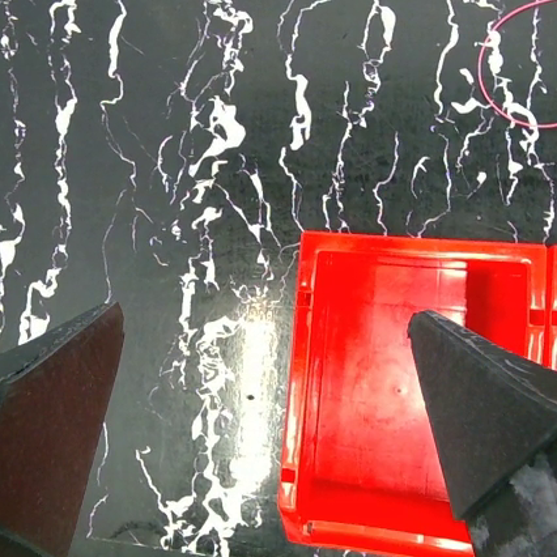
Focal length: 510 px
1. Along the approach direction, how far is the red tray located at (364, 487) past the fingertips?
1.4 cm
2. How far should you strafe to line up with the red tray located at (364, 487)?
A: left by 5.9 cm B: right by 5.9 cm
B
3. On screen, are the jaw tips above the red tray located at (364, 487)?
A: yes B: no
A
